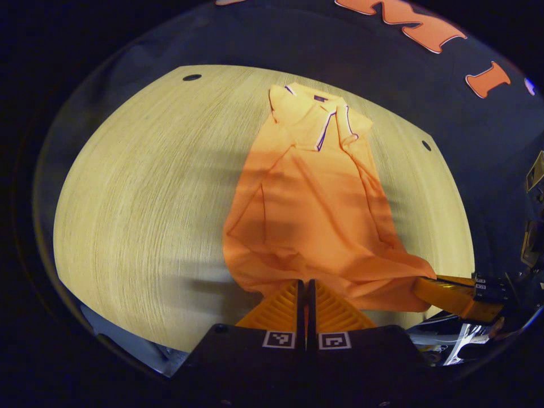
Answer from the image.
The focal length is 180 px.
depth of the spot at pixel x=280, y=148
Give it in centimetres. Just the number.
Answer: 27.3
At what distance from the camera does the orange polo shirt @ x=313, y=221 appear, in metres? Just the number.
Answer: 0.227
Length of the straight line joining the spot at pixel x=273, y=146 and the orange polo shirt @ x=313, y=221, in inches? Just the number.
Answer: 5.7
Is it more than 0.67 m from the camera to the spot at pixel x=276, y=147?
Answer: no
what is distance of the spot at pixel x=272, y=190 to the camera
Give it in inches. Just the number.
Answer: 9.5
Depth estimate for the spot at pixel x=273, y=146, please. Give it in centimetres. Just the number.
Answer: 27.1
